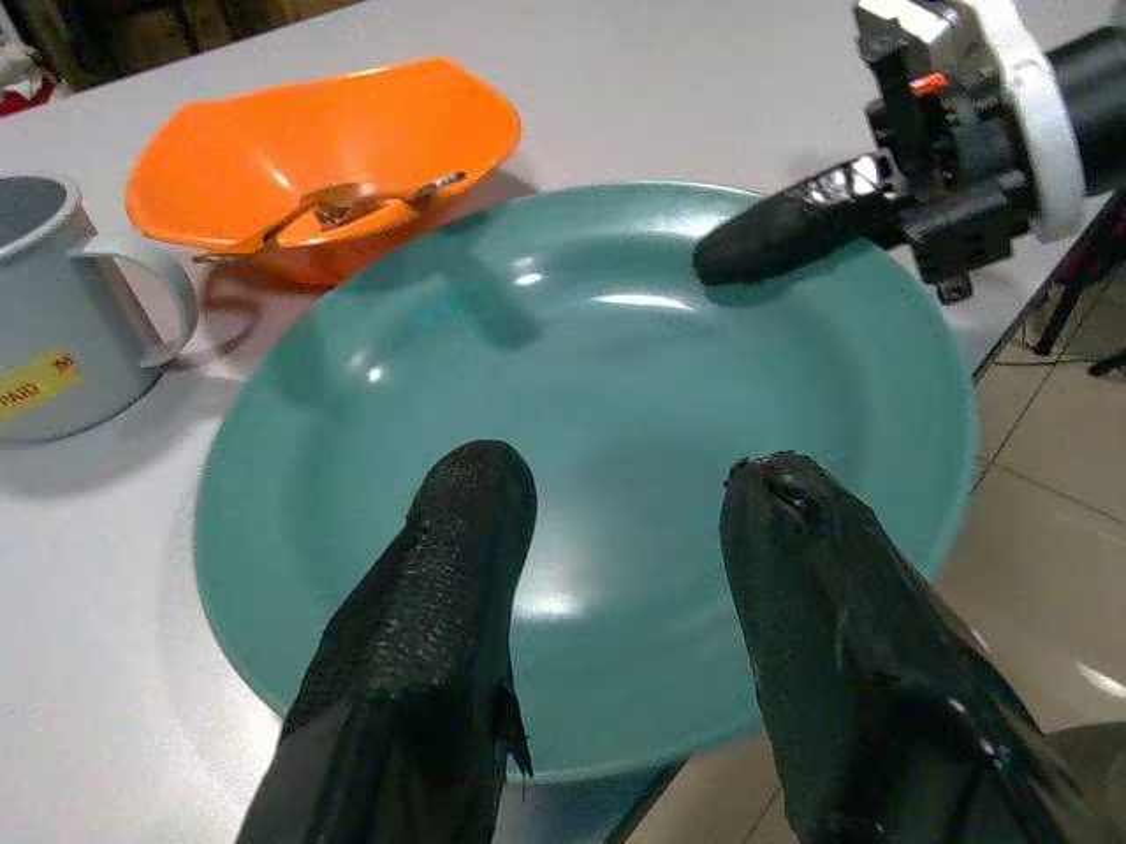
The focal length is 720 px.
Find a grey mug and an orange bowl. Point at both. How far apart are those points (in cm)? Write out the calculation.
Grey mug: at (83, 352), depth ≈ 25.9 cm
Orange bowl: at (229, 166), depth ≈ 36.0 cm
Offset across the image ≈ 10.4 cm
Depth offset = 36.0 - 25.9 = 10.1 cm
Total distance = sqrt(offset across the image^2 + depth offset^2) = sqrt(10.4^2 + 10.1^2) = 14.5 cm
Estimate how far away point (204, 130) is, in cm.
35.8
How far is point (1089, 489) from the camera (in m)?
0.98
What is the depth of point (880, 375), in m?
0.22
